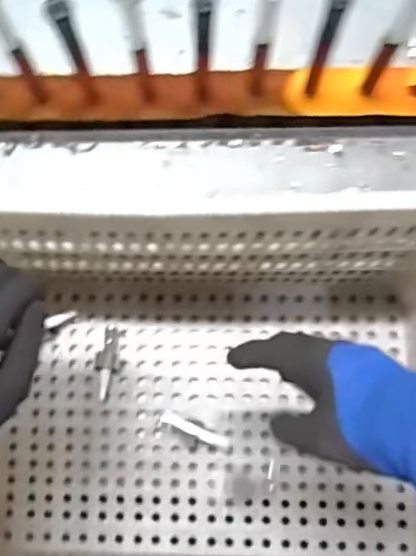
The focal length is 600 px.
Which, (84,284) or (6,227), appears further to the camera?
(84,284)

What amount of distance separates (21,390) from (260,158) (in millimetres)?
334

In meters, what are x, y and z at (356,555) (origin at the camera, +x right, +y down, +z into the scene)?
(0.170, 0.318, 0.684)

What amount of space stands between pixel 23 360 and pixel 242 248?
0.810 ft

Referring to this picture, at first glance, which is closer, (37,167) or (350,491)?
(37,167)

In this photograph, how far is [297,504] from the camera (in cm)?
69.6

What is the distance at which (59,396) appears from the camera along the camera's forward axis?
2.396 feet

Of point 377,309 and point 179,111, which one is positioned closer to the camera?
point 179,111

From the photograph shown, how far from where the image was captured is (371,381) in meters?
0.389

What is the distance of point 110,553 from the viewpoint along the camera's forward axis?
26.38 inches

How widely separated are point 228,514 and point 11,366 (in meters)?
0.385

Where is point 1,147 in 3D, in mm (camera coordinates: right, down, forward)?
(-211, -133, 607)

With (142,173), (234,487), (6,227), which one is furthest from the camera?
(234,487)

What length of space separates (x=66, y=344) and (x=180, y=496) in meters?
0.231

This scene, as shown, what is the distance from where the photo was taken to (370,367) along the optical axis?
39.9 cm

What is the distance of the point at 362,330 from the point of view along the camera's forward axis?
74.5 centimetres

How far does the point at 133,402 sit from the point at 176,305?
5.12 inches

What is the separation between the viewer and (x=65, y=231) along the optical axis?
537mm

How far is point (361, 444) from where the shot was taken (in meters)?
0.373

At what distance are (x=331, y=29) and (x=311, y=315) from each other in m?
0.355

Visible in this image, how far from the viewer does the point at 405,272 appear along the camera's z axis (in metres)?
0.740

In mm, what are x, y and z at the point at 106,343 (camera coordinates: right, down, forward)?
(-124, 81, 723)

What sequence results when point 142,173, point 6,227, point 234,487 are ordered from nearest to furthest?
1. point 6,227
2. point 142,173
3. point 234,487
